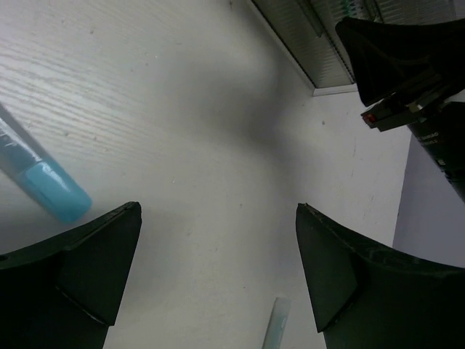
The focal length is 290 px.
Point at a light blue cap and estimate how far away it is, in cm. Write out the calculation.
Pixel: (46, 181)
Opposite edges: (32, 167), (81, 216)
Span in the image = sqrt((81 - 32)**2 + (216 - 167)**2) = 69 px
Physical span ~ 4.2 cm
Distance = focal length * physical span / span in the image = 290 * 4.2 / 69 = 17.7 cm
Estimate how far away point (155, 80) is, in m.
0.232
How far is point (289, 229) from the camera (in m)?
0.375
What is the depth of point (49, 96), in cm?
18.4
